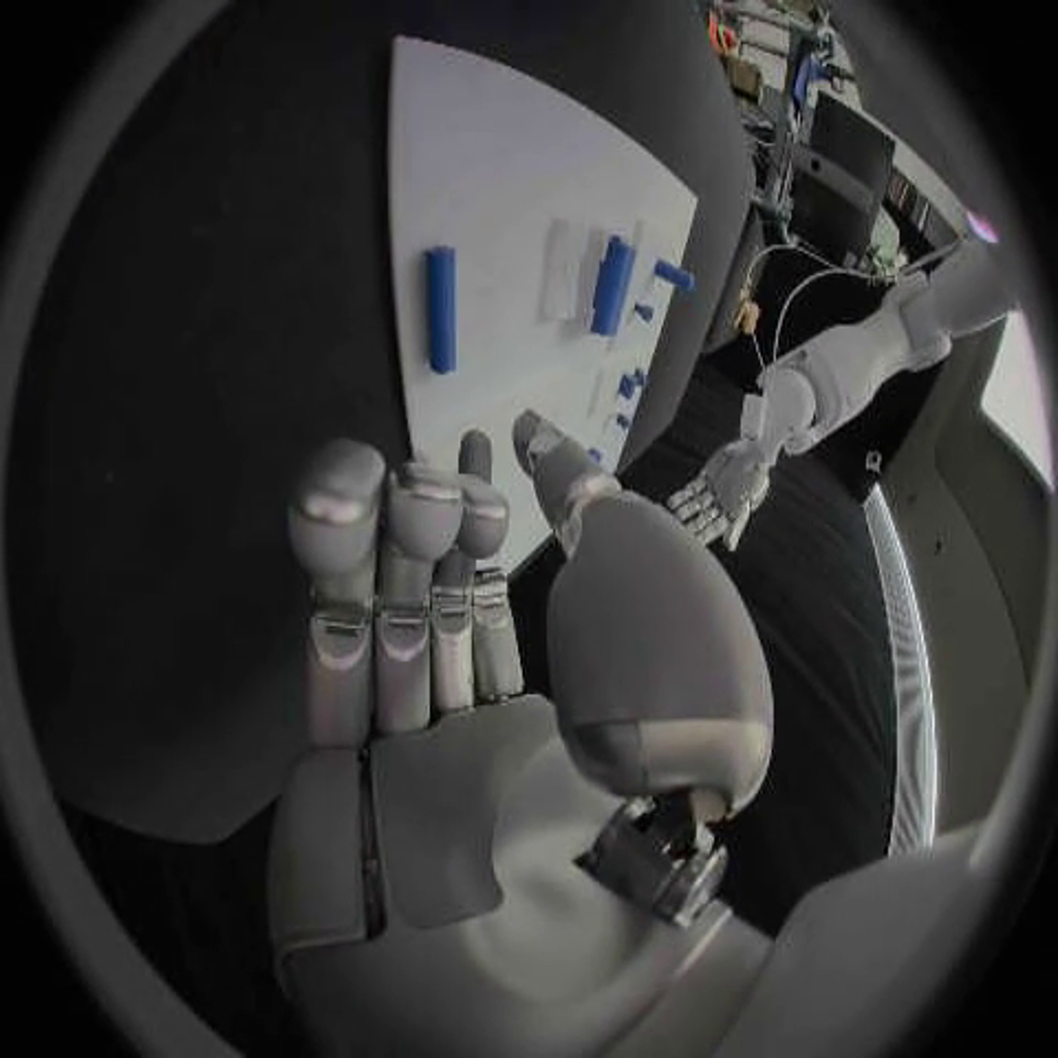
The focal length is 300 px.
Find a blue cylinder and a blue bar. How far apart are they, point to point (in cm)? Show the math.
Blue cylinder: pixel (441, 258), depth ≈ 10.7 cm
Blue bar: pixel (616, 274), depth ≈ 17.7 cm
Gap across the image ≈ 11.5 cm
Depth gap = 17.7 - 10.7 = 7.0 cm
Distance = √(gap across the image² + depth gap²) = √(11.5² + 7.0²) = 13.5 cm
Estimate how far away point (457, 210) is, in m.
0.111
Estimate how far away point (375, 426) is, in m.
0.151
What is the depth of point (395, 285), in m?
0.113
